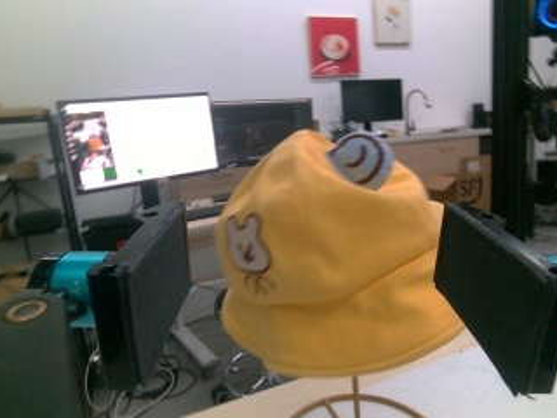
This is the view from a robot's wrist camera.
[request] For the hat seen at [326, 253] and the spot at [483, 20], which is farther from the camera?
[reply] The spot at [483, 20]
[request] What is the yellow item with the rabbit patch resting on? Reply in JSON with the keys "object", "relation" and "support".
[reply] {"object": "yellow hat", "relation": "on", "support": "wire stand"}
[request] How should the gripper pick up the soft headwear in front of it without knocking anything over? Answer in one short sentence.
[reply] Grip the fabric gently and lift it straight up so the stand doesn't tip.
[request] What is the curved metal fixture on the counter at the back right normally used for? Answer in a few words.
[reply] Running water into a sink
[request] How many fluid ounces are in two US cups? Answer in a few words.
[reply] 16 fluid ounces
